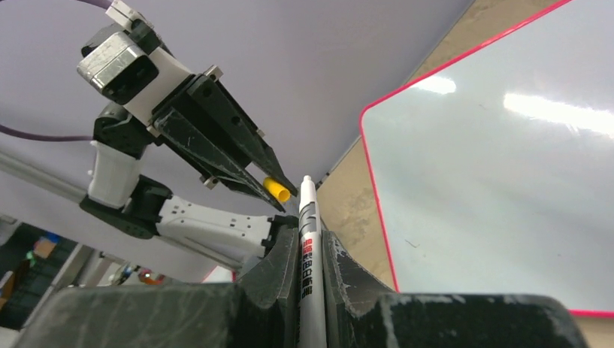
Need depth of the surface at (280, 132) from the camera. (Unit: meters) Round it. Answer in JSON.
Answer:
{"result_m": 0.84}
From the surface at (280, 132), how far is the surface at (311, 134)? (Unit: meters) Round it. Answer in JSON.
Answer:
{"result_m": 0.08}
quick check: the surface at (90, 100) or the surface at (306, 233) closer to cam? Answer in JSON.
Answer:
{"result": "surface at (306, 233)"}
